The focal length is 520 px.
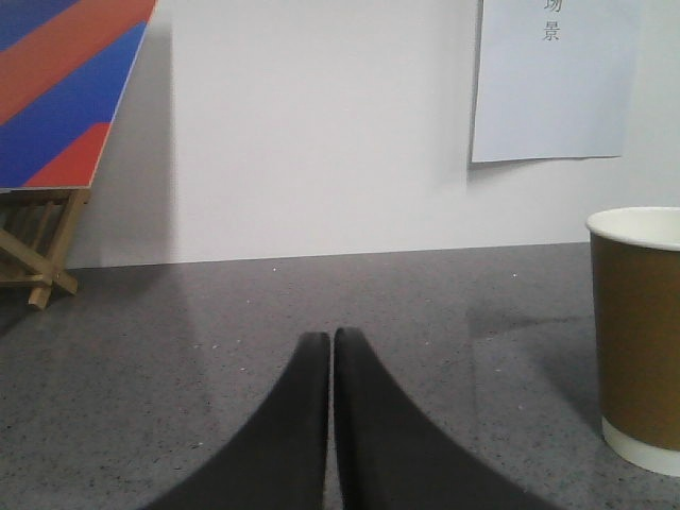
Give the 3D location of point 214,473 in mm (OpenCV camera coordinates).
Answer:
(-14, 30, 67)

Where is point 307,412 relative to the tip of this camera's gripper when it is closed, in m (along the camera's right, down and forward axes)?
(-0.003, -0.002, -0.039)

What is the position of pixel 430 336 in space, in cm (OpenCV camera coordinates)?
(8.8, 8.8, 44.5)

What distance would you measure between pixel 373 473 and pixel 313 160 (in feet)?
1.965

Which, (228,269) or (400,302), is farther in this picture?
(228,269)

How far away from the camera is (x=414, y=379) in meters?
0.378

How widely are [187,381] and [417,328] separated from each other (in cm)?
19.7

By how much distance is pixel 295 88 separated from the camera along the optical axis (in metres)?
0.632

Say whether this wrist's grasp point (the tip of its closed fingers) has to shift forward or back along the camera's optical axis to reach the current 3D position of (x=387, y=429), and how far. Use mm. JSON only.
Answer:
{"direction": "back", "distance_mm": 44}

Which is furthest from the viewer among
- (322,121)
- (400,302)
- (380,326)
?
(322,121)

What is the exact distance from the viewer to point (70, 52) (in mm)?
495

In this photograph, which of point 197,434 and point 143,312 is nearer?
point 197,434

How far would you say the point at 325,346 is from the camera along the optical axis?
0.106m

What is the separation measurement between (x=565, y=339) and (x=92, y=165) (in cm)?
41.4

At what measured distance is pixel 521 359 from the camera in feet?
1.318

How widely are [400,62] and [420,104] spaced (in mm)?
56

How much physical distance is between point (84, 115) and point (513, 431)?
42.2 centimetres

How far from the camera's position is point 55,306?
562mm

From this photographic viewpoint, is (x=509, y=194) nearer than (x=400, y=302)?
No

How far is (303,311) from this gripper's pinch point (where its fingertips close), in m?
0.393

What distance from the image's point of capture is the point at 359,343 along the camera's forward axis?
0.351 ft

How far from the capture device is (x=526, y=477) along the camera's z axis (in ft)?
0.911

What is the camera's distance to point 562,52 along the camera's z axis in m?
0.628

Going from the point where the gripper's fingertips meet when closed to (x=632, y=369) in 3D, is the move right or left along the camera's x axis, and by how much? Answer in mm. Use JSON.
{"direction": "right", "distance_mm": 159}

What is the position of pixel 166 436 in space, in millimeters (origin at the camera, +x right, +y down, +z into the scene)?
(-100, 127, 329)

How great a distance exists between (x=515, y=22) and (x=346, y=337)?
2.011 feet

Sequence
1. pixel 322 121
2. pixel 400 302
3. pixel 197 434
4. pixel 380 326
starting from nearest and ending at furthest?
pixel 197 434 → pixel 380 326 → pixel 400 302 → pixel 322 121
